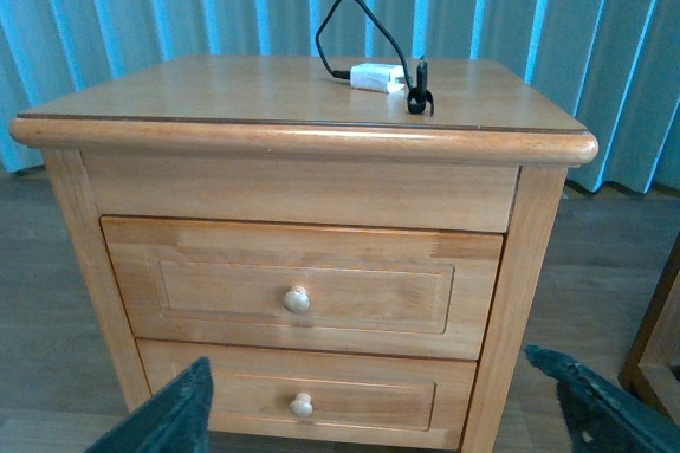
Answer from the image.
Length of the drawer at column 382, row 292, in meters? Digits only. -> 0.366
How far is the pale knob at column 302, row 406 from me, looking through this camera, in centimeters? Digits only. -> 52.3
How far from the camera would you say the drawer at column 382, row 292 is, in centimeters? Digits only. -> 45.0
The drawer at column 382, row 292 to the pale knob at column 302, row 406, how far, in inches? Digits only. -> 6.7
